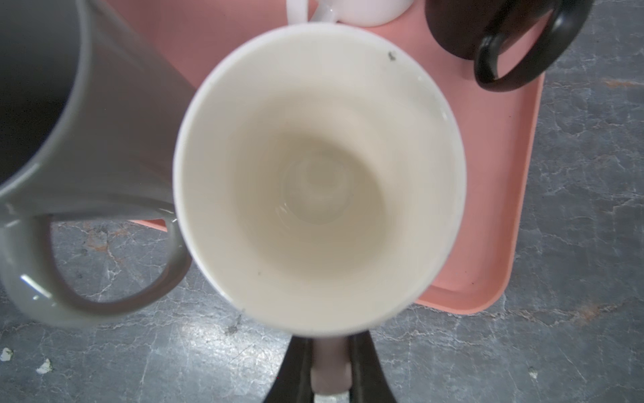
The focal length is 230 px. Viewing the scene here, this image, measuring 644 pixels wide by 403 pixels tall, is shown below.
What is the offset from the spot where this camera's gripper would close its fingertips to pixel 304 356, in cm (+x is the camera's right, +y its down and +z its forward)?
(-0.7, -0.6, -2.8)

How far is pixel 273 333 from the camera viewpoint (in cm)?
16.4

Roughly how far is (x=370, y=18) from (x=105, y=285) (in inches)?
10.57

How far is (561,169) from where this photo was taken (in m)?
0.176

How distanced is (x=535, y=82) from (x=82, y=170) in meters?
0.256

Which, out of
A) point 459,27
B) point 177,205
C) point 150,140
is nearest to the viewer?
point 177,205

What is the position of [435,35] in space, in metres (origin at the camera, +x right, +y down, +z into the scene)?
(0.082, -0.116, 0.178)

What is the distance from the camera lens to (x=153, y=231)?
0.170m

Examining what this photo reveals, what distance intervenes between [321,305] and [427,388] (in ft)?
0.500

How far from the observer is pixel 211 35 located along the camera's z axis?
17.9 cm

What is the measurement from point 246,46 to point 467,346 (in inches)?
8.34

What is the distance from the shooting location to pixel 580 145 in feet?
0.582

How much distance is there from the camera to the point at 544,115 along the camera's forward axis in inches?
7.06

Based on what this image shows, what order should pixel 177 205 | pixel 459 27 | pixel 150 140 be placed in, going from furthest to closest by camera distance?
pixel 459 27 > pixel 150 140 > pixel 177 205

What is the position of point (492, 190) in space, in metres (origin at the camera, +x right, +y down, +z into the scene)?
(0.121, -0.002, 0.170)

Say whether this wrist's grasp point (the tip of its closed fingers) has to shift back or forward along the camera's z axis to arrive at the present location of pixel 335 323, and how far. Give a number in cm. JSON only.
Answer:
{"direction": "back", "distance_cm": 3.3}

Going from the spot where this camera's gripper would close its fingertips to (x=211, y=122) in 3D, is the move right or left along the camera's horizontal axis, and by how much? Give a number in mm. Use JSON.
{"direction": "left", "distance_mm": 33}

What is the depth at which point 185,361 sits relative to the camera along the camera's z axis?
0.162m

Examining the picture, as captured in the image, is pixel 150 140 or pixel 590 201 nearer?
pixel 150 140

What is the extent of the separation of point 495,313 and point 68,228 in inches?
12.67

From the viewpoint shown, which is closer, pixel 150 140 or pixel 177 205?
pixel 177 205

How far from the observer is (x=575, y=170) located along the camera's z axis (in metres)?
0.176

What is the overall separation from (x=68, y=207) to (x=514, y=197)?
0.757 ft

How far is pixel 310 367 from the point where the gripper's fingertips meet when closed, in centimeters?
2.9

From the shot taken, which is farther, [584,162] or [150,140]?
[584,162]

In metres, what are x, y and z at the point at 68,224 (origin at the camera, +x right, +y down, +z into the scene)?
(-0.196, 0.022, 0.170)

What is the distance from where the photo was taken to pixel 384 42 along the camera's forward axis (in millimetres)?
63
